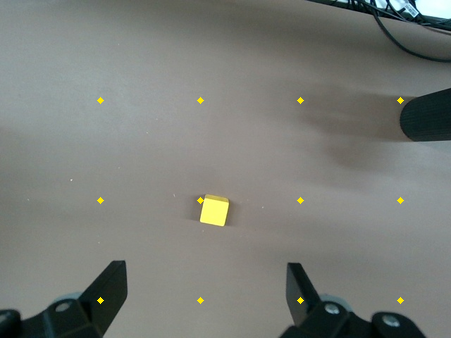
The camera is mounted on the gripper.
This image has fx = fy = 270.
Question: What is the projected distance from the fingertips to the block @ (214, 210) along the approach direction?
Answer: 14.6 inches

